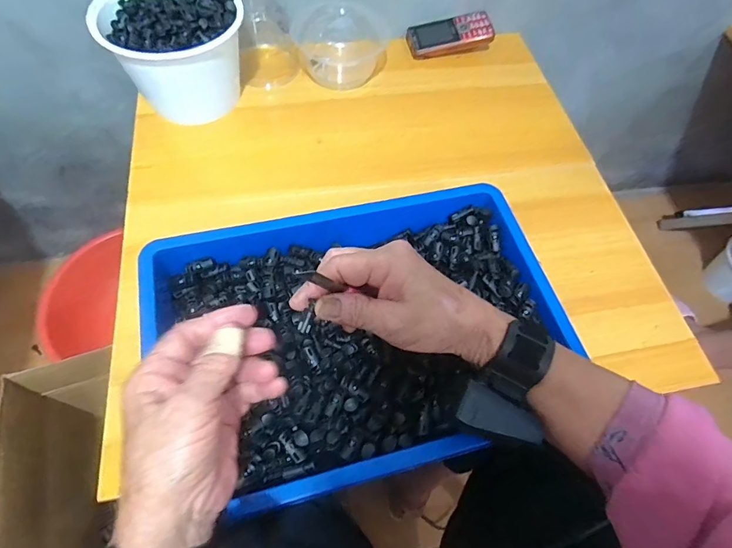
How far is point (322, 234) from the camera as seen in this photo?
45.5 centimetres

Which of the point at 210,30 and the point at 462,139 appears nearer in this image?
the point at 210,30

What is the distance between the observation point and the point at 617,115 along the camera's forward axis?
1029 mm

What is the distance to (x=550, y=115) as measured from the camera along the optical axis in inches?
23.57

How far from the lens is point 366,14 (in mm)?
628

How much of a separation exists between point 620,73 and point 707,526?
0.96m

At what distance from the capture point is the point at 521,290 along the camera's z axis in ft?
1.33

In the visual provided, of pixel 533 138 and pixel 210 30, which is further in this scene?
pixel 533 138

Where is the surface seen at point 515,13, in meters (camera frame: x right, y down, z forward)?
(0.247, -0.431, 0.696)

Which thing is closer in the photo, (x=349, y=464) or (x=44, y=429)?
(x=349, y=464)

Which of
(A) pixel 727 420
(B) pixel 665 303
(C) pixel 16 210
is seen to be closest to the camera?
(B) pixel 665 303

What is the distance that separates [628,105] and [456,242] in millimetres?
838

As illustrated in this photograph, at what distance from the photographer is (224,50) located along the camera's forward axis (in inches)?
21.01

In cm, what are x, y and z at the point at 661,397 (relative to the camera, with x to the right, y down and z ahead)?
(20.7, 8.6, 29.5)

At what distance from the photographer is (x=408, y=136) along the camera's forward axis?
58.1 cm

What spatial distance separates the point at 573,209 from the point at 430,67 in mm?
322

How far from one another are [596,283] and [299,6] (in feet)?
1.78

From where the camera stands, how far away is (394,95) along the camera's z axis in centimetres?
61.7

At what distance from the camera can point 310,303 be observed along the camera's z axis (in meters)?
0.31

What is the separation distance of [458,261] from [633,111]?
868mm

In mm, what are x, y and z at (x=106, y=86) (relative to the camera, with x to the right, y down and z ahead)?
(-405, -293, 660)

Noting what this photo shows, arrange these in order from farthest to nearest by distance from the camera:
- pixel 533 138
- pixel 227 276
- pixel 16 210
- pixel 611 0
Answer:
pixel 16 210
pixel 611 0
pixel 533 138
pixel 227 276

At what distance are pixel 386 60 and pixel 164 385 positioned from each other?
587 mm
